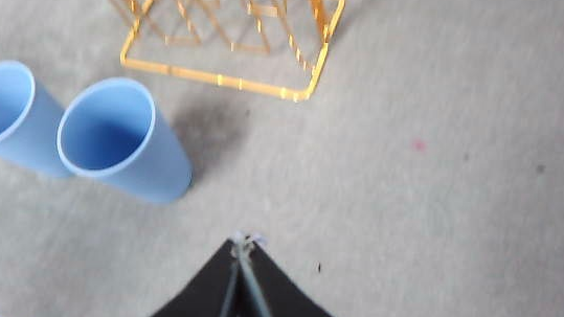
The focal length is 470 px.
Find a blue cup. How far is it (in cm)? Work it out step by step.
Pixel: (116, 141)
Edges: (65, 112), (187, 158)
Span in pixels = √((187 − 65)² + (158 − 112)²) = 130 px
True span ≈ 10.8 cm
Depth = focal length × true span / span in pixels = 470 × 10.8 / 130 = 39.0 cm
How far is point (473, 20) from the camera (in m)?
0.432
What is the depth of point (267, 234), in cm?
40.4
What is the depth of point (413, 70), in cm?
42.8
